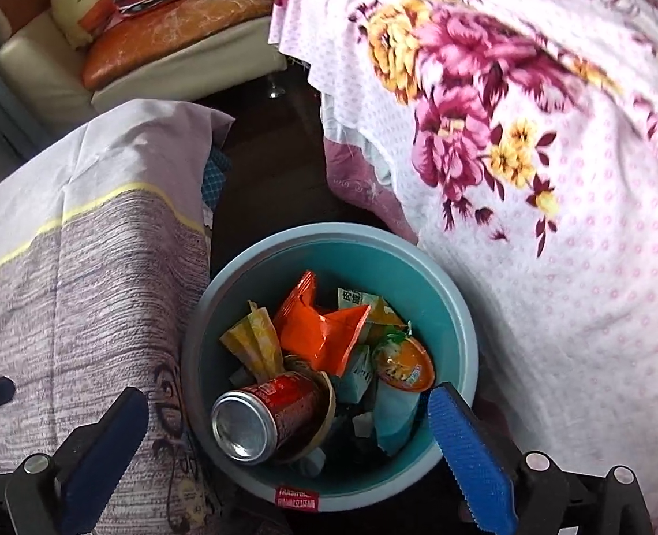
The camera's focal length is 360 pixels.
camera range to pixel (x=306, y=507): 20 centimeters
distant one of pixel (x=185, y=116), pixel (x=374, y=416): pixel (x=185, y=116)
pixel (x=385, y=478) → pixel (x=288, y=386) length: 10 centimeters
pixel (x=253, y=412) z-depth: 22 centimeters
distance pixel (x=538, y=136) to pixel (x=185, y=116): 42 centimeters
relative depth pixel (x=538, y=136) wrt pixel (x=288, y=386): -5 centimeters
